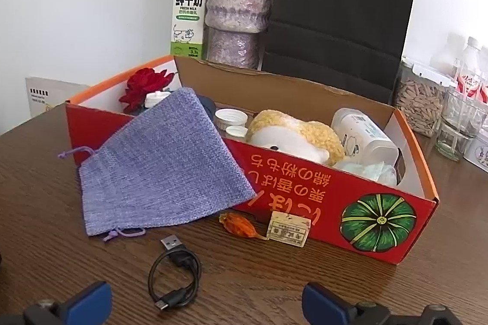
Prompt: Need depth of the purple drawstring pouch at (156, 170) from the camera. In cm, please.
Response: 25.9 cm.

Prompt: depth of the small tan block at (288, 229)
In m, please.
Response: 0.242 m.

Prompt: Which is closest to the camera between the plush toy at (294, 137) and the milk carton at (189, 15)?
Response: The plush toy.

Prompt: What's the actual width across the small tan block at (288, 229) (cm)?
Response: 3.2 cm.

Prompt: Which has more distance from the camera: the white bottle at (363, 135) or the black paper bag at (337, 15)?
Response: The black paper bag.

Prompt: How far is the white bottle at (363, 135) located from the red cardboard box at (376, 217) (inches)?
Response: 4.3 in.

